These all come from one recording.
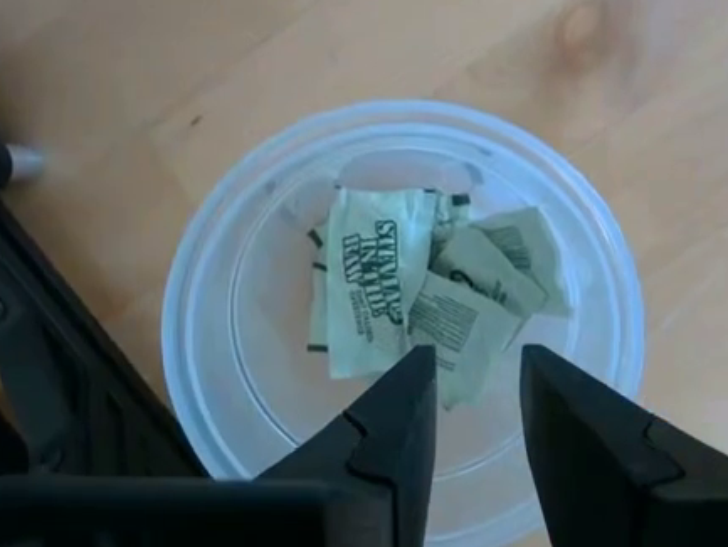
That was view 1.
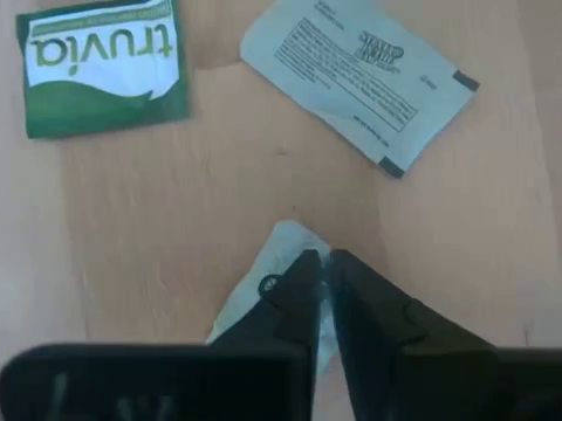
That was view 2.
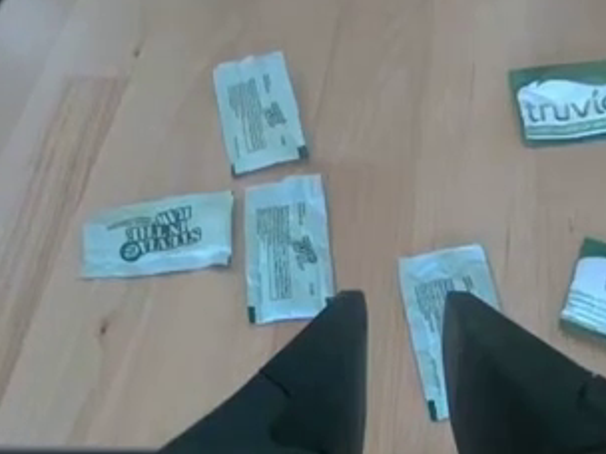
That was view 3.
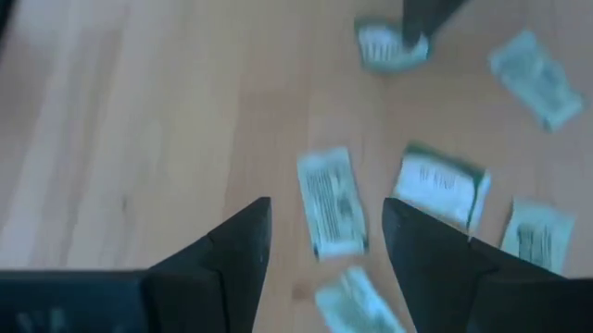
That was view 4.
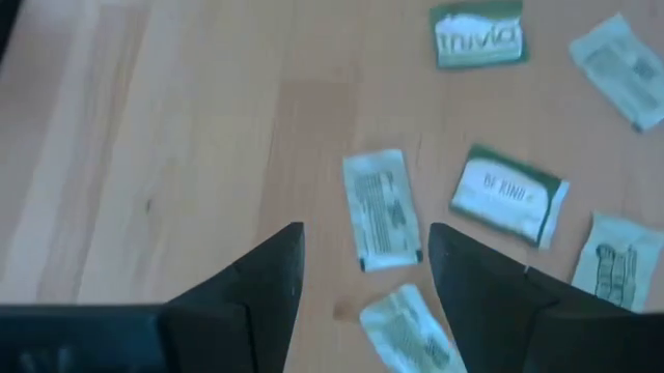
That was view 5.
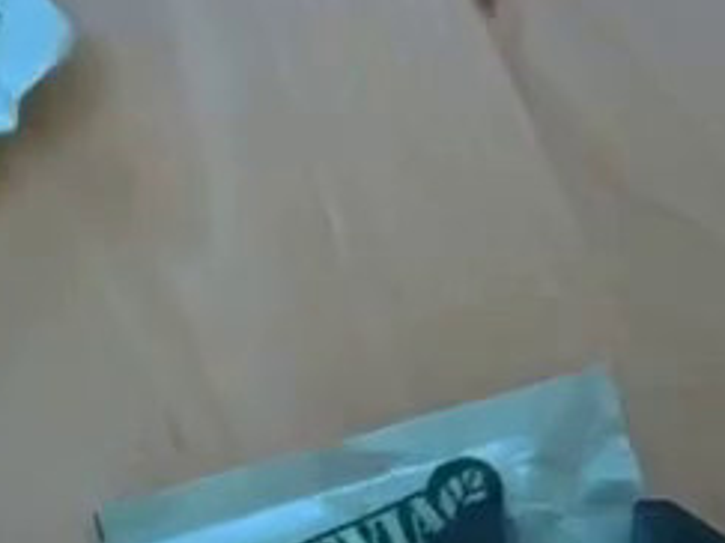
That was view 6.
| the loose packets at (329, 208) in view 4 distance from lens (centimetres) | 18.1 |
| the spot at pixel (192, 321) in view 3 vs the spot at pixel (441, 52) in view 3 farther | spot at pixel (441, 52) in view 3 |
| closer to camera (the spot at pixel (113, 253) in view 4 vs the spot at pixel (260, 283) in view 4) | spot at pixel (260, 283) in view 4 |
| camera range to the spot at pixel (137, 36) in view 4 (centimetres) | 21.7 |
